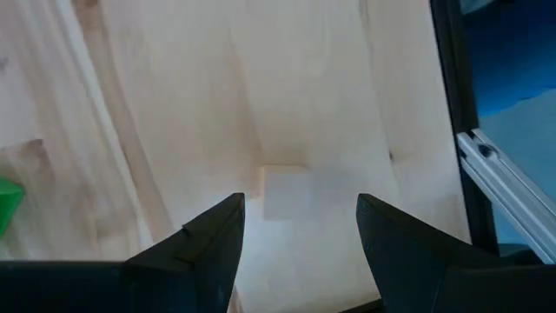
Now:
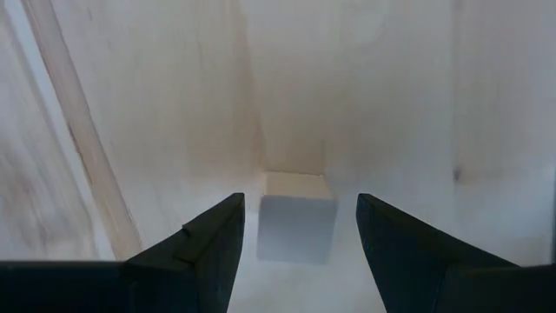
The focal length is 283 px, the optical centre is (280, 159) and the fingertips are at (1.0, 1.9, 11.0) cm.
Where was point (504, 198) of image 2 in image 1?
[425, 170]
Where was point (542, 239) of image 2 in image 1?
[456, 196]
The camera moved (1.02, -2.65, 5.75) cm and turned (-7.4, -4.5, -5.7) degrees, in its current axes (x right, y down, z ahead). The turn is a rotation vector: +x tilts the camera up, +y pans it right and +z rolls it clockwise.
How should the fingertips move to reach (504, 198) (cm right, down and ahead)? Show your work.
Match in image 1: (425, 170)
Lens distortion: small
Without the rotation = (425, 170) rotated by (7.4, 4.5, 5.7) degrees = (454, 149)
Shift in x = 454 - 504 = -50 px
Pixels from centre = 454 - 280 = 174 px
Depth = (focal length * move right - pixels from centre * move ahead) / shift = (283 * 1.02 - 174 * 5.75) / (-50) = (288.66 - 1000.5) / (-50) = -711.84 / (-50) = 14.2 cm
Right of the camera ≈ 11.4 cm
Down from the camera ≈ 2.0 cm
From the fingertips = (right, down, depth) - fingertips = (11.4, 2.0, 14.2) - (1.0, 1.9, 11.0) = (10.4, 0.1, 3.2) cm
Is that point where the fingertips would close? no
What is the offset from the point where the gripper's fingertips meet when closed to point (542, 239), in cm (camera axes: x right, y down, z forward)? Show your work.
Match in image 1: (456, 196)
Lens distortion: small
Without the rotation = (456, 196) rotated by (7.4, 4.5, 5.7) degrees = (483, 179)
Shift in y = 179 - 239 = -60 px
Pixels from centre = 179 - 159 = 20 px
Depth = (focal length * move down - pixels from centre * move ahead) / shift = (283 * (-2.65) - 20 * 5.75) / (-60) = (-749.95 - 115) / (-60) = -864.95 / (-60) = 14.4 cm
Right of the camera ≈ 13.6 cm
Down from the camera ≈ 4.2 cm
From the fingertips = (right, down, depth) - fingertips = (13.6, 4.2, 14.4) - (1.0, 1.9, 11.0) = (12.6, 2.3, 3.4) cm
Is that point where the fingertips would close? no
